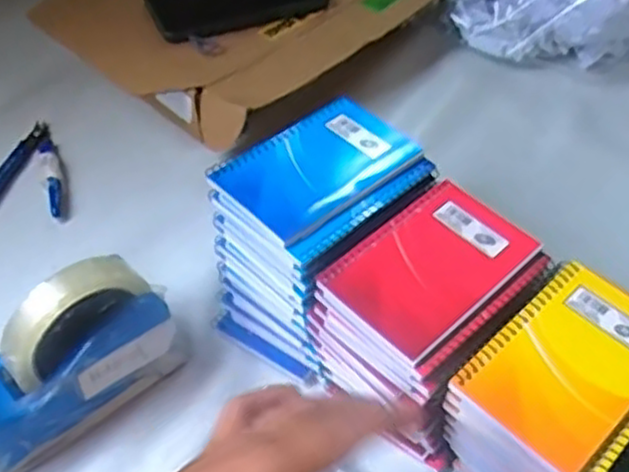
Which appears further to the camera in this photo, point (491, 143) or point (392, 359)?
point (491, 143)

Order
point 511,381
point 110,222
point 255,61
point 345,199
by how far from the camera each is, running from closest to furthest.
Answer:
point 511,381
point 345,199
point 110,222
point 255,61

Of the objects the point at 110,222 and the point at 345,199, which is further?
the point at 110,222

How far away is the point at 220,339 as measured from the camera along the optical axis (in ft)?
1.817

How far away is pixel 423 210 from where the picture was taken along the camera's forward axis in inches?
20.01

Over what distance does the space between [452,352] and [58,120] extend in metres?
0.459

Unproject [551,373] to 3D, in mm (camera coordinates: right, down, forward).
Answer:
(137, 79, 433)

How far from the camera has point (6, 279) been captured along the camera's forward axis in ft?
1.900

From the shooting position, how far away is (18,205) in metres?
0.631

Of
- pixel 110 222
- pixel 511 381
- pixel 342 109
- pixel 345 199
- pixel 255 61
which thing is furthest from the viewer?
pixel 255 61

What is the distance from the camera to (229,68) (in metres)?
0.697

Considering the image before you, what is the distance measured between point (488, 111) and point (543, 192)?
0.328 ft

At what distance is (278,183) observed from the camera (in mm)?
500

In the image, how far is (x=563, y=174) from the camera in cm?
70.6

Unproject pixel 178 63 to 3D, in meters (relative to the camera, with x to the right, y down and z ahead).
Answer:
(-0.127, -0.161, 0.691)

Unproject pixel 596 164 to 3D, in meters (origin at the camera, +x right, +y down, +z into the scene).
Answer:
(0.266, -0.068, 0.712)

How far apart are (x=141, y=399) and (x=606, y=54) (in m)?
0.585

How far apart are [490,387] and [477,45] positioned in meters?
0.456

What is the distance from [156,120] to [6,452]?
33.8 cm

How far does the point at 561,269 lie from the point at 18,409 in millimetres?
354

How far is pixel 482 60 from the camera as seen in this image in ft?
2.567

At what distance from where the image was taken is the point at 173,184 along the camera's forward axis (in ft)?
2.119

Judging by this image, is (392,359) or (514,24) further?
(514,24)
